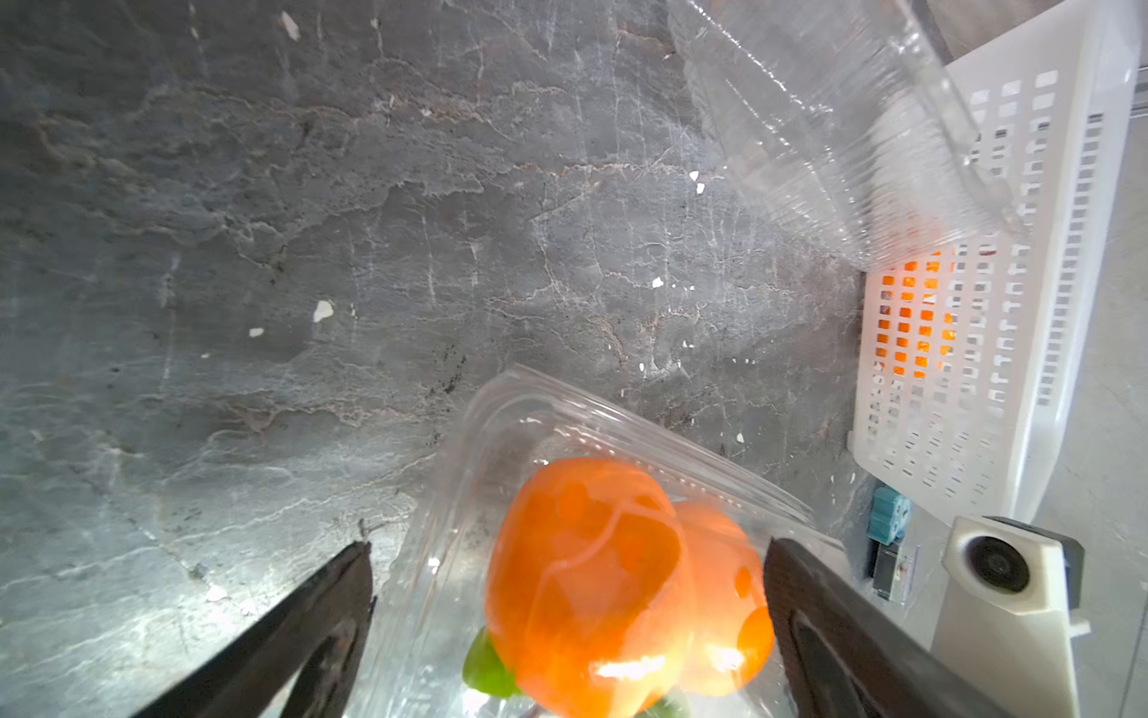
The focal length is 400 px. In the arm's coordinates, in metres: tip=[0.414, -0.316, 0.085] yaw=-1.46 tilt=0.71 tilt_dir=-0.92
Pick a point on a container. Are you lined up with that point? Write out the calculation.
Container: at (476, 469)
Spot straight below the gripper: (465, 471)
Offset right in the picture ≈ 0.004 m
Offset up in the picture ≈ 0.000 m
Picture right, in the arm's axes = (cos(yaw), sin(yaw)) = (cos(-1.46), sin(-1.46)) = (0.111, -0.994)
Picture up, in the arm's axes = (-sin(yaw), cos(yaw)) = (0.994, 0.111)
Move = offset right × picture right + offset up × picture up = 0.004 × (0.111, -0.994) + 0.000 × (0.994, 0.111) = (0.000, -0.004) m
Target = tip + move = (0.414, -0.316) + (0.000, -0.004) = (0.414, -0.320) m
Length of the move = √(0.000² + (-0.004)²) = 0.004 m
Lined up (within 0.02 m)? 0.004 < 0.02, so yes
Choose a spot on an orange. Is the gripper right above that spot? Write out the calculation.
Orange: at (603, 656)
Spot straight below the gripper: (465, 471)
Offset right in the picture ≈ 0.008 m
Offset up in the picture ≈ -0.025 m
Picture right, in the arm's axes = (cos(yaw), sin(yaw)) = (cos(-1.46), sin(-1.46)) = (0.111, -0.994)
Picture up, in the arm's axes = (-sin(yaw), cos(yaw)) = (0.994, 0.111)
Move = offset right × picture right + offset up × picture up = 0.008 × (0.111, -0.994) + (-0.025) × (0.994, 0.111) = (-0.024, -0.011) m
Target = tip + move = (0.414, -0.316) + (-0.024, -0.011) = (0.390, -0.327) m
Length of the move = √((-0.024)² + (-0.011)²) = 0.026 m
Lined up (within 0.02 m)? 0.026 ≥ 0.02, so no
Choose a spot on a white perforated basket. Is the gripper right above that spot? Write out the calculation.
White perforated basket: at (974, 330)
Spot straight below the gripper: (465, 471)
Offset right in the picture ≈ 0.302 m
Offset up in the picture ≈ 0.036 m
Picture right, in the arm's axes = (cos(yaw), sin(yaw)) = (cos(-1.46), sin(-1.46)) = (0.111, -0.994)
Picture up, in the arm's axes = (-sin(yaw), cos(yaw)) = (0.994, 0.111)
Move = offset right × picture right + offset up × picture up = 0.302 × (0.111, -0.994) + 0.036 × (0.994, 0.111) = (0.069, -0.296) m
Target = tip + move = (0.414, -0.316) + (0.069, -0.296) = (0.483, -0.612) m
Length of the move = √(0.069² + (-0.296)²) = 0.304 m
Lined up (within 0.02 m)? 0.304 ≥ 0.02, so no
